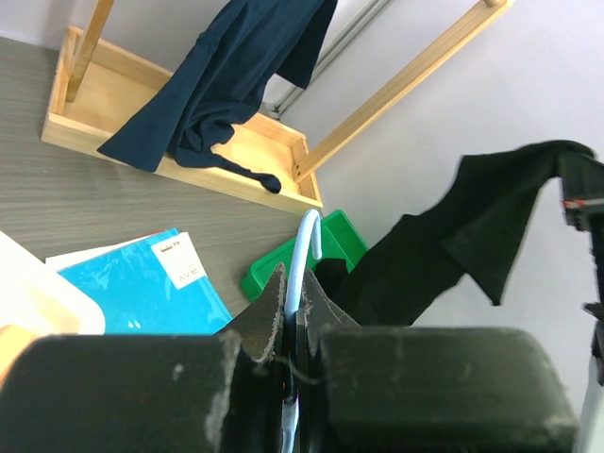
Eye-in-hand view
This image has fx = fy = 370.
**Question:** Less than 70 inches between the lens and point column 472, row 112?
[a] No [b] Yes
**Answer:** b

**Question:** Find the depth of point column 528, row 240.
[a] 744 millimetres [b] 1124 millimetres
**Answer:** a

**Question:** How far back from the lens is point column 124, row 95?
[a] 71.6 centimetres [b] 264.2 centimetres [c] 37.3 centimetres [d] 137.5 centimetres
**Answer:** a

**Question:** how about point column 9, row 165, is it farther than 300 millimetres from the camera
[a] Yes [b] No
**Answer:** a

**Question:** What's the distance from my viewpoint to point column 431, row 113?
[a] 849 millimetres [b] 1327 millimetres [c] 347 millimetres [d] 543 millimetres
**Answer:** a

